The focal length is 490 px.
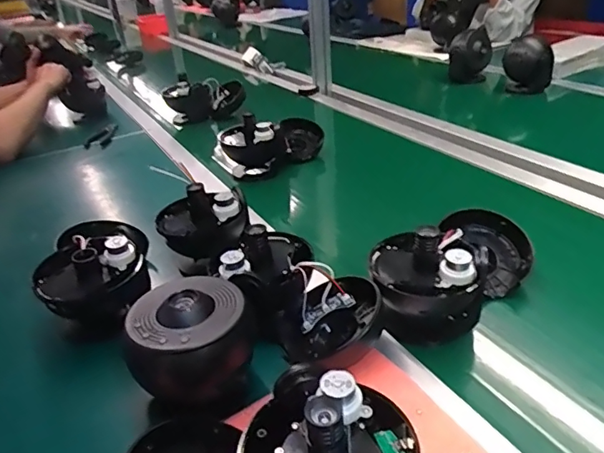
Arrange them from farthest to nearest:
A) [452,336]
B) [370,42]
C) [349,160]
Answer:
[370,42]
[349,160]
[452,336]

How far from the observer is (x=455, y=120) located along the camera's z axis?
1435 mm

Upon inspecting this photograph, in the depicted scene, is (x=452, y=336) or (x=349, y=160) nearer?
(x=452, y=336)

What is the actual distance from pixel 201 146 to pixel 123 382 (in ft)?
2.66

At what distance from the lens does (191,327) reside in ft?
1.36

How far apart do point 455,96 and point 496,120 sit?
0.15 meters

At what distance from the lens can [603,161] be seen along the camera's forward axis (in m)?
1.30

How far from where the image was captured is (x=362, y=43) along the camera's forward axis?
184.8 centimetres

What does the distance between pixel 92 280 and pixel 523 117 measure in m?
1.15

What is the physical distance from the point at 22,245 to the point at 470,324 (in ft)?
2.16

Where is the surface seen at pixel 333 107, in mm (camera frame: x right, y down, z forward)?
(81, -307, 1273)

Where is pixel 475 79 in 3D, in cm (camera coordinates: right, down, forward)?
(45.3, -38.4, 128.6)

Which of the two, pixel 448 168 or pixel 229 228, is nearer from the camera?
pixel 229 228

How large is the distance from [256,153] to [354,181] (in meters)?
0.66

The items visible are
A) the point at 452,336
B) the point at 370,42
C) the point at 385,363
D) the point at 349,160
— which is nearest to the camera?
the point at 385,363

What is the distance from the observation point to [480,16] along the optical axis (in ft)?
5.28

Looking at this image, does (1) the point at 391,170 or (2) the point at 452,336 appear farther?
(1) the point at 391,170

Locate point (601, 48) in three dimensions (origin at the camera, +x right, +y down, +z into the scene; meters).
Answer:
(0.802, -0.476, 1.316)

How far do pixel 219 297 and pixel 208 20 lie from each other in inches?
100.13

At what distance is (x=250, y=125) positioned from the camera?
0.88 metres

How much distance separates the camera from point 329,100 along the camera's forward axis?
1.31 metres

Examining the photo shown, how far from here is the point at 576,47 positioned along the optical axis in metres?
1.29

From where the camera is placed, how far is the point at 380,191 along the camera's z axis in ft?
5.01
